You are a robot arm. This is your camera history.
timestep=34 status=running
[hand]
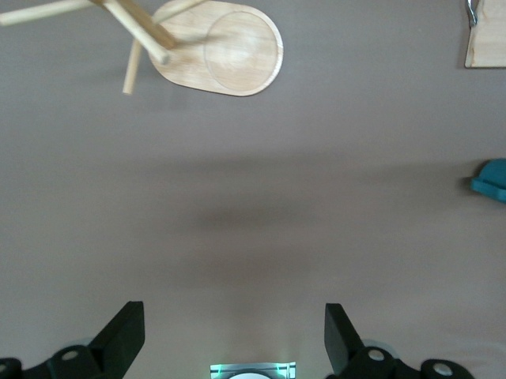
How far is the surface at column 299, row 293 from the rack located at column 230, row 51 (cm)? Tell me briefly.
Looks like 48.2 centimetres.
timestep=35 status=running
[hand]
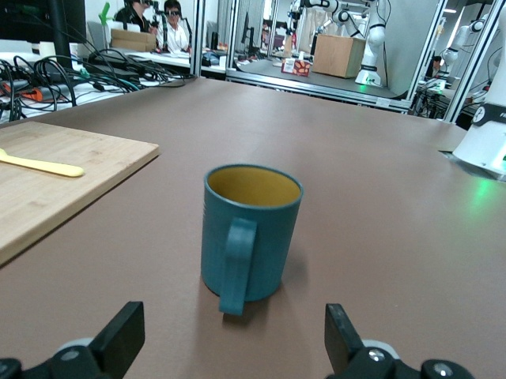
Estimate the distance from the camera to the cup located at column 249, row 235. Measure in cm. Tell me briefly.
About 20.9 centimetres from the camera.
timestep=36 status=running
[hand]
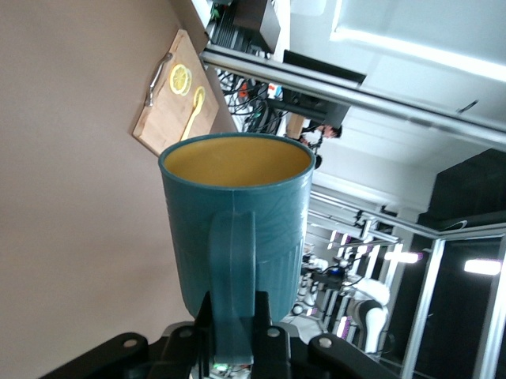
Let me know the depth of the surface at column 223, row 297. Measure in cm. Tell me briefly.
Somewhere near 12.1 centimetres.
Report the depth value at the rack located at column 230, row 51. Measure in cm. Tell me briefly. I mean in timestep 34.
Looks like 49.5 centimetres.
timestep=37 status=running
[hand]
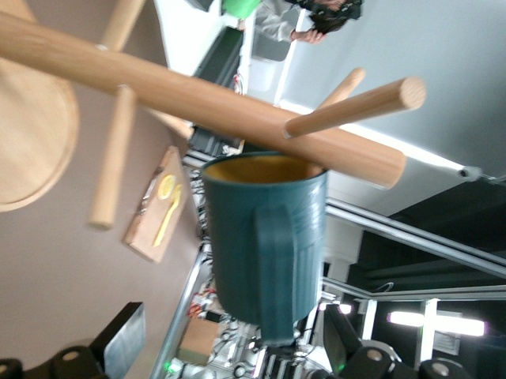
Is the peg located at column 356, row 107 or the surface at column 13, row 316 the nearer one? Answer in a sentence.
Pretty sure it's the peg located at column 356, row 107.
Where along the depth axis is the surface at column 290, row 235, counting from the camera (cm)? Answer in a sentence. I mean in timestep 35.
It's roughly 25.7 centimetres from the lens.
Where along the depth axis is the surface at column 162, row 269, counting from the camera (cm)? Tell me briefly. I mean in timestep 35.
Around 28.2 centimetres.
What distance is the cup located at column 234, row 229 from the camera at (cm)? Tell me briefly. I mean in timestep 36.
Looks like 12.3 centimetres.
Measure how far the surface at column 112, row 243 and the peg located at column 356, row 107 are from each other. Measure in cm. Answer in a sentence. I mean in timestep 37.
That's roughly 56.2 centimetres.
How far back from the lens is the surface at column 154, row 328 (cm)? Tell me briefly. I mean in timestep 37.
Looks like 135.3 centimetres.
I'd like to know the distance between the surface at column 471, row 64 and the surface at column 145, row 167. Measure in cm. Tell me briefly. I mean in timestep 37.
Estimated: 272.7 centimetres.
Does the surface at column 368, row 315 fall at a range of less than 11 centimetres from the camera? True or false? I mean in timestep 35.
False.
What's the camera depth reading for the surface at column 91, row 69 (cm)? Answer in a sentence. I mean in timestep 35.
It's about 100.6 centimetres away.
